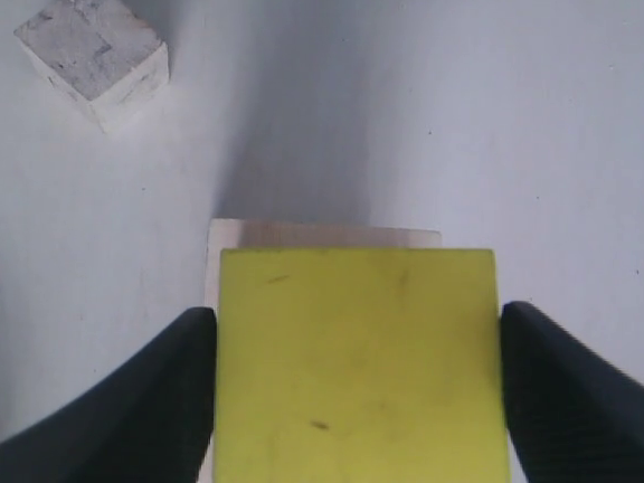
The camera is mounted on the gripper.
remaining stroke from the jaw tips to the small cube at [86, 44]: 5.0 in
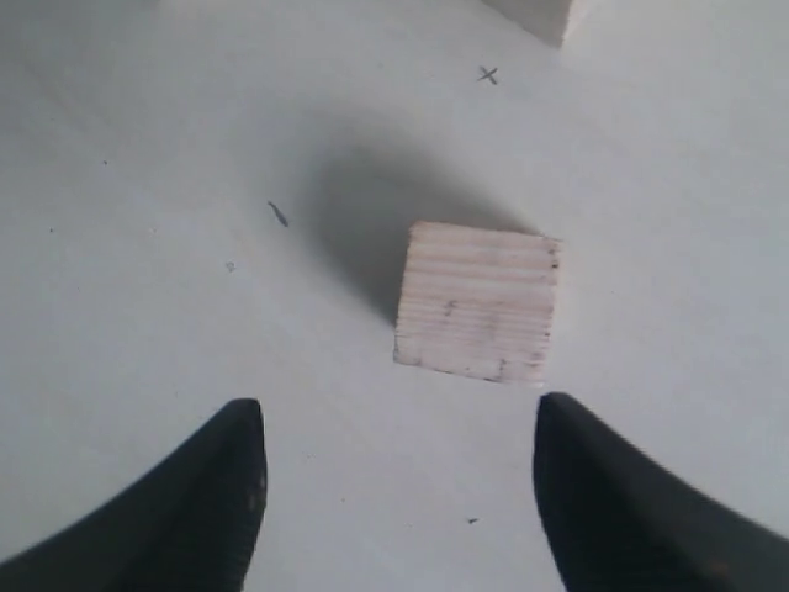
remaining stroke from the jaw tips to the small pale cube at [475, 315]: 3.3 in
